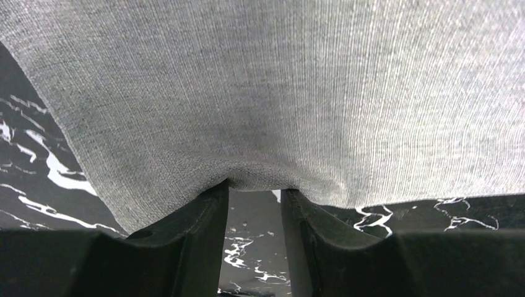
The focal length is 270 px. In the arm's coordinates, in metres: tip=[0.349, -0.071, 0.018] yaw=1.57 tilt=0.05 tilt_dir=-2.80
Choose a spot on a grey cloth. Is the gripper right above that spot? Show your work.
Grey cloth: pixel (347, 100)
Spot straight below the gripper: (253, 182)
Offset right in the picture ≈ 0.037 m
Offset up in the picture ≈ 0.059 m
Picture right, in the arm's axes = (cos(yaw), sin(yaw)) = (cos(1.57), sin(1.57)) = (0.001, 1.000)
Picture up, in the arm's axes = (-sin(yaw), cos(yaw)) = (-1.000, 0.001)
Move = offset right · picture right + offset up · picture up = 0.037 · (0.001, 1.000) + 0.059 · (-1.000, 0.001) = (-0.059, 0.037) m
Target = tip + move = (0.349, -0.071) + (-0.059, 0.037) = (0.290, -0.034) m
Distance to move = √((-0.059)² + 0.037²) = 0.070 m
Lined up (within 0.02 m)? 0.070 ≥ 0.02, so no
